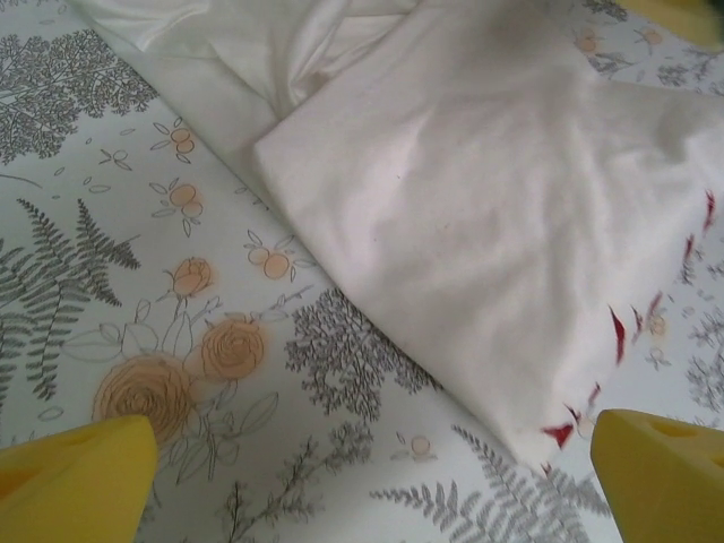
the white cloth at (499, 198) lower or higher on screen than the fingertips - higher
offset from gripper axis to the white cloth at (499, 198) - right: 6 centimeters, then up: 1 centimeter
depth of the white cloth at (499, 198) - 20 centimeters
